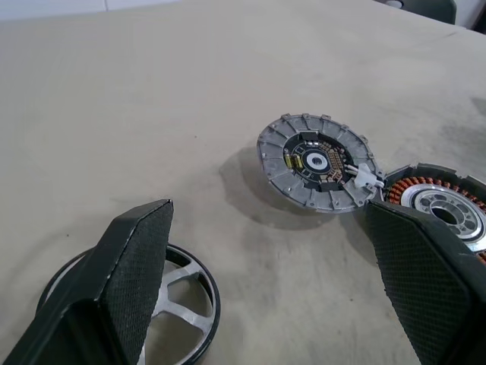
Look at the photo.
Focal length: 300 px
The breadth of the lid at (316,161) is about 8.2 cm.
